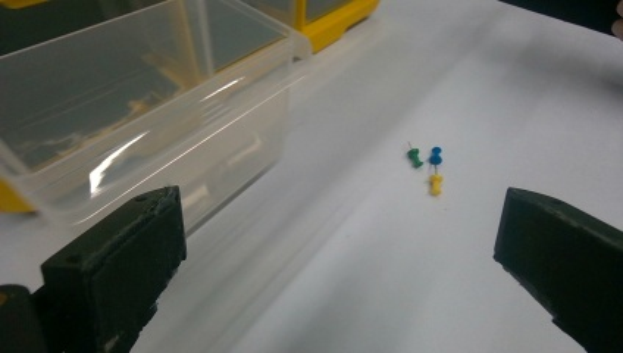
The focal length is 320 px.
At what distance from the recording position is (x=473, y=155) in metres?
0.253

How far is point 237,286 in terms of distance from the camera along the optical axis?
17.5cm

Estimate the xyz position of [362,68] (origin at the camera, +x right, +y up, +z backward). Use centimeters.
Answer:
(5.0, 10.8, -31.7)

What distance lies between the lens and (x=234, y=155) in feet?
0.528

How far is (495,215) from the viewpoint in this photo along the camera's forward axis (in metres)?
0.218

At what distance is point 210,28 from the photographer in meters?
0.179

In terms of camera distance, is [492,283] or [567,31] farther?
[567,31]

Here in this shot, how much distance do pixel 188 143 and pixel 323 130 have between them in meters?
0.153

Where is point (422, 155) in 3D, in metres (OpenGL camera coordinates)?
(0.086, 0.017, -0.249)

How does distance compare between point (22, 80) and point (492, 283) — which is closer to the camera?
point (22, 80)

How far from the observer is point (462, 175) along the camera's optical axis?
238mm

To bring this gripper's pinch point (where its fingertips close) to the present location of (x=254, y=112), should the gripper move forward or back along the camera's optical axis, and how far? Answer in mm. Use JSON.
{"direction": "forward", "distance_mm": 40}

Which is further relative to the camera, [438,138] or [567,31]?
[567,31]

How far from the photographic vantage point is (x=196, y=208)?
16.3 centimetres

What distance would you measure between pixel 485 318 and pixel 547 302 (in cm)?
11.8

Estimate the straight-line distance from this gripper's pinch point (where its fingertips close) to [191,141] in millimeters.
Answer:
57

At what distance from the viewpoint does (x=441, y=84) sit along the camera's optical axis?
31.1cm

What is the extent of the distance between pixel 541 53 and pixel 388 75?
20.0cm

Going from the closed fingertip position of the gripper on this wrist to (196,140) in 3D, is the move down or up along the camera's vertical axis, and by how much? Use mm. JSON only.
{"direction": "up", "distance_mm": 21}

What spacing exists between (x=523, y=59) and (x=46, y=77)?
0.422 metres

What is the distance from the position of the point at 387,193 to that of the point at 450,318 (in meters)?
0.085

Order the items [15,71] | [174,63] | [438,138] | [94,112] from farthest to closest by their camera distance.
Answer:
[438,138] → [174,63] → [94,112] → [15,71]

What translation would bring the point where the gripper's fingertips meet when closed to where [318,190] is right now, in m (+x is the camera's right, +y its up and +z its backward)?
(-0.005, -0.002, -0.106)

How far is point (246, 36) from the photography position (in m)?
0.164

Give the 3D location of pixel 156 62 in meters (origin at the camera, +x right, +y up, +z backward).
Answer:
(-0.084, 0.062, -0.172)

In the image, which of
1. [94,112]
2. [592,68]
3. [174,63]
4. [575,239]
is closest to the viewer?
[575,239]

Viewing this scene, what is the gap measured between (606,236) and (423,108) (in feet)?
0.780
